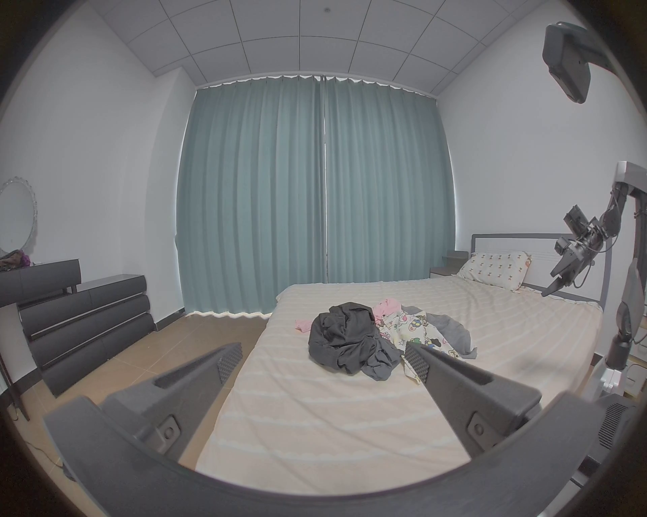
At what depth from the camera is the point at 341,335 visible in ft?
1.618

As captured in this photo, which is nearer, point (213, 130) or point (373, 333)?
point (373, 333)

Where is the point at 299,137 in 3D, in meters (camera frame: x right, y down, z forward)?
(-0.250, -1.290, 1.621)

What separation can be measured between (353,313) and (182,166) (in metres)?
2.295

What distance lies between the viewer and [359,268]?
1814mm

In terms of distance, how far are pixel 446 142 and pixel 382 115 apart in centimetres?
95.4

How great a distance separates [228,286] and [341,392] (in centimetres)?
172.5

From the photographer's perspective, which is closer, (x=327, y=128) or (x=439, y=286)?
(x=439, y=286)

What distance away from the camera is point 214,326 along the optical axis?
150.0cm

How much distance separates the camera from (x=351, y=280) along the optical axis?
1.827m

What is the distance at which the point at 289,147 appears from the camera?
5.340 feet

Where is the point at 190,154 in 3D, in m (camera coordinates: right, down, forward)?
(-1.496, -1.178, 1.505)

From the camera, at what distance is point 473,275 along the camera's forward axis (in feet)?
4.239

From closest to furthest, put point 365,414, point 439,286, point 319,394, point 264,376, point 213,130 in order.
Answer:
point 365,414 → point 319,394 → point 264,376 → point 439,286 → point 213,130

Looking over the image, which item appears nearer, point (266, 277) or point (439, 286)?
point (439, 286)

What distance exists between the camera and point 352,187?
68.39 inches

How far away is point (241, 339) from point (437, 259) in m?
2.302

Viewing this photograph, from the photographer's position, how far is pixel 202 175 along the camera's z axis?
1.557 metres

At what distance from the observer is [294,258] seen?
1.749m

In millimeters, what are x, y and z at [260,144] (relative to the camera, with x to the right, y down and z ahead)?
(-660, -1208, 1593)

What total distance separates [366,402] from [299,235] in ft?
5.087

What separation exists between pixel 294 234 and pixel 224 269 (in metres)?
0.834

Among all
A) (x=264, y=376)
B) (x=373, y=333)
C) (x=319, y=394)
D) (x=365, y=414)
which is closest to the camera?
(x=365, y=414)
